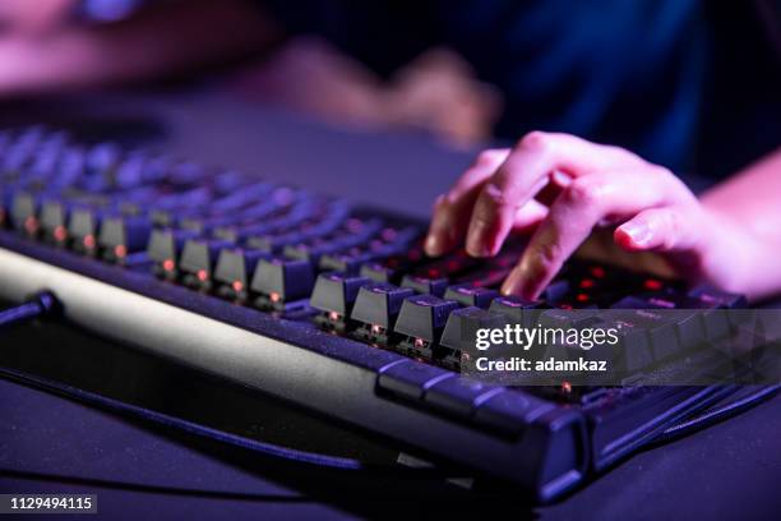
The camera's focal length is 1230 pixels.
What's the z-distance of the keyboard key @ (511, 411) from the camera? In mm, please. 349
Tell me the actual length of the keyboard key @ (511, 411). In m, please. 0.023
